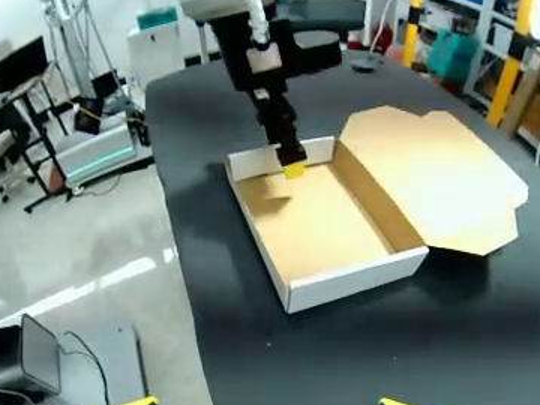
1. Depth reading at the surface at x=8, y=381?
about 0.581 m
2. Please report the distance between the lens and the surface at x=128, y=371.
about 0.812 m
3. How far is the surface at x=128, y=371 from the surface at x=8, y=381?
about 0.418 m
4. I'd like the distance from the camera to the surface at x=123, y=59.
about 2.633 m
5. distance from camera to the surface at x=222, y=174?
about 0.415 m
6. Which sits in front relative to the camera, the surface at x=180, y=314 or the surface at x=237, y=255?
the surface at x=237, y=255
